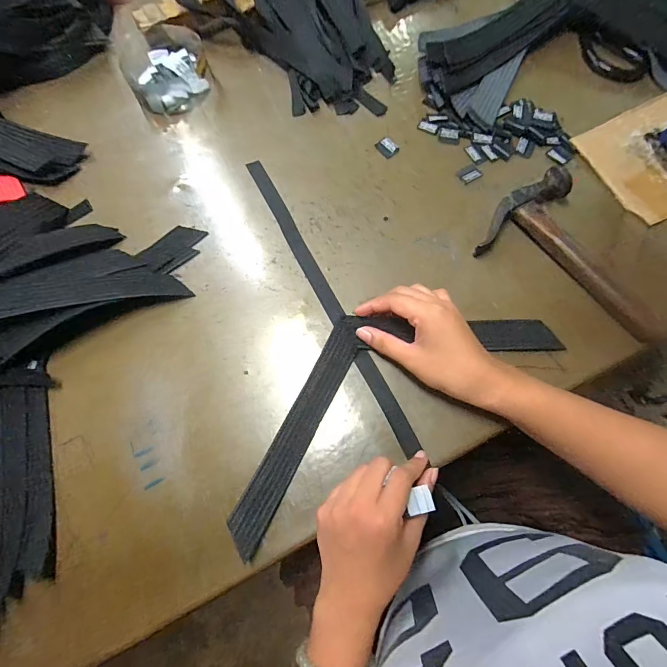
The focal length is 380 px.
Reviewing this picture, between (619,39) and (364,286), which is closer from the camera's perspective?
(364,286)

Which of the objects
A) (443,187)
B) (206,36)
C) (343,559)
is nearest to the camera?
(343,559)

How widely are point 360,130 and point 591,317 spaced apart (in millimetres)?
323

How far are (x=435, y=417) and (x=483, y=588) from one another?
131 mm

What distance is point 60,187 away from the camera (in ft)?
1.42

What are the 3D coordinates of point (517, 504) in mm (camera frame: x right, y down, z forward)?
(221, 204, 452)

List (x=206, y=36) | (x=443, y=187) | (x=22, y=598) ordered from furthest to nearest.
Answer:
(x=206, y=36) > (x=443, y=187) > (x=22, y=598)

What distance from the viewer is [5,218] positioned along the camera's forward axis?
0.40m

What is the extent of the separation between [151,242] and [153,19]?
11.37 inches

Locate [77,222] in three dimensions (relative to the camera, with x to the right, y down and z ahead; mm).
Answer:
(-279, -121, 412)

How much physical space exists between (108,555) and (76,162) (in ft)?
1.39

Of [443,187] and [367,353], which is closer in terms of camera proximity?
[367,353]

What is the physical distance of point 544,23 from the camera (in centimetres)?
46.0

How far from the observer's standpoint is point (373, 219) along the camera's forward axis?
1.344 feet

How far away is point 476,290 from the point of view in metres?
0.39

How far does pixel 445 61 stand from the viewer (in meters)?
0.44

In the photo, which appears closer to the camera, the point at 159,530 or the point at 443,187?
the point at 159,530

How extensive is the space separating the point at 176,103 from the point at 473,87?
355mm

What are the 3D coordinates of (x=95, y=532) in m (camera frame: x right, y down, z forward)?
(-0.208, 0.174, 0.331)

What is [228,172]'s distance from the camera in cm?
43.5

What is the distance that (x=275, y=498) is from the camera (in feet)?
1.07

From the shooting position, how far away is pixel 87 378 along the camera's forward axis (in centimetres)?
36.5

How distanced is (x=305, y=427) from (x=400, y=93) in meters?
0.41
